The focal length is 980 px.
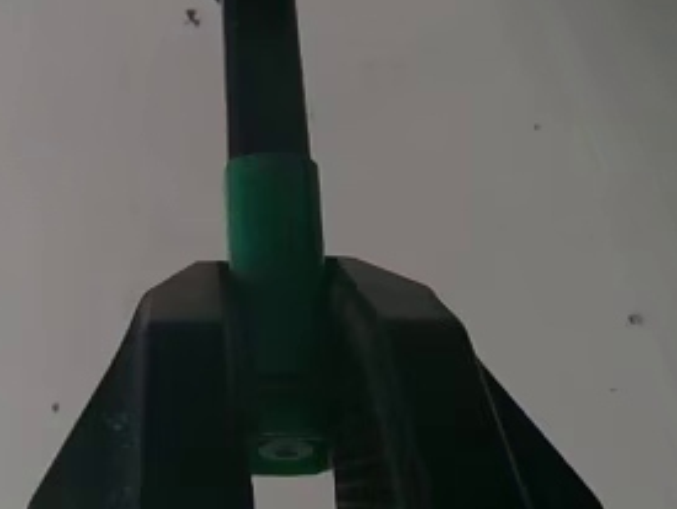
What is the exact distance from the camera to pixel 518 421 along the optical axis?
7.4 cm

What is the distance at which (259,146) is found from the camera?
10.0cm

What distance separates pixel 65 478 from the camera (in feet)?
0.22

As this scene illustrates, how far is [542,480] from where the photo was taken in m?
0.07

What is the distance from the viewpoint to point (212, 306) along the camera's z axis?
0.265ft

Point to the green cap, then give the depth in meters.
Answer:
(272, 224), 0.096 meters

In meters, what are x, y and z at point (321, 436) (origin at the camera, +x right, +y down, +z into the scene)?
(-0.002, 0.017, 0.091)

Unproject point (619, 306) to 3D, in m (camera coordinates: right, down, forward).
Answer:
(0.035, 0.006, 0.131)

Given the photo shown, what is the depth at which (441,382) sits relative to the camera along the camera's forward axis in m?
0.07

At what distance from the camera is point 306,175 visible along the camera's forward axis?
9.8 centimetres

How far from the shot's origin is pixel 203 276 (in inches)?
3.58

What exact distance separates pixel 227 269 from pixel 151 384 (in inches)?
1.11
